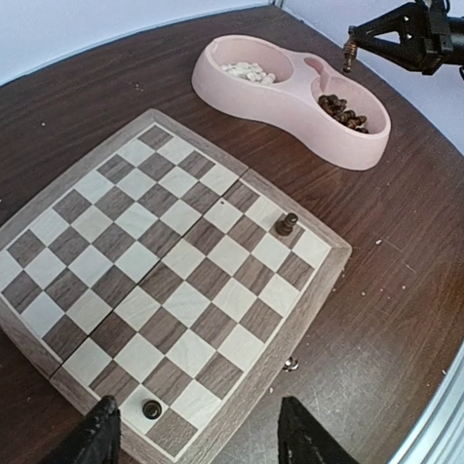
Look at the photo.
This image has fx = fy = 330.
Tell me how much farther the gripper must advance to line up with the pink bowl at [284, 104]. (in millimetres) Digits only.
373
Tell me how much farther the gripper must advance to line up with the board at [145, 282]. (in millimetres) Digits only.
179
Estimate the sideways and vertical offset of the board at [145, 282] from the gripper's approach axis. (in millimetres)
48 to the left, 60 down
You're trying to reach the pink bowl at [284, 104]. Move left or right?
right
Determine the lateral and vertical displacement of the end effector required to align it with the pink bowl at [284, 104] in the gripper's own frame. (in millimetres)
109 to the right, 90 up
